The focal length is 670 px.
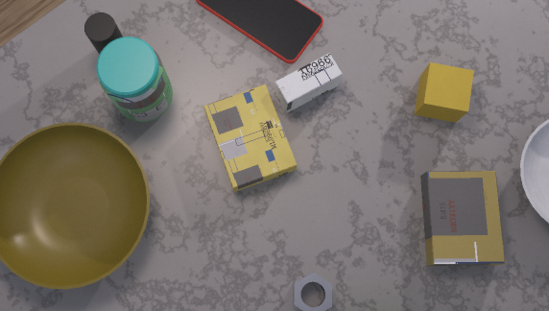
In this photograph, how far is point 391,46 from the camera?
0.762 meters

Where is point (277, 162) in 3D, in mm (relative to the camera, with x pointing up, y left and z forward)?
(-7, -3, 701)

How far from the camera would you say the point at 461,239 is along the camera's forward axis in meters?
0.691

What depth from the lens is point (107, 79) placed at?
63.8 cm

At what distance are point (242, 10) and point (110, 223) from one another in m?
0.281

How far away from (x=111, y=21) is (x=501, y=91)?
43.2cm

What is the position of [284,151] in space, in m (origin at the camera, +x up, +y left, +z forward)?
(0.005, -0.010, 0.704)

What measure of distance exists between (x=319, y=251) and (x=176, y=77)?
0.250 m

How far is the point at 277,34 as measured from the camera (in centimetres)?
75.3

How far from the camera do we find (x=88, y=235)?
2.321ft

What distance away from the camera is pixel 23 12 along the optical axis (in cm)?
142.9

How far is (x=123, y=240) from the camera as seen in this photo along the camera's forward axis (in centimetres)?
69.6

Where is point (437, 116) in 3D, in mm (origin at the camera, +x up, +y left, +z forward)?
(43, -177, 737)

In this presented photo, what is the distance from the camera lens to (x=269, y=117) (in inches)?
27.98

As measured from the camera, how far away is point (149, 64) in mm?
641

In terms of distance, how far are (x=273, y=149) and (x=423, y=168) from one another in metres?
0.167

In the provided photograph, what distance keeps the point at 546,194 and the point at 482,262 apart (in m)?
0.112
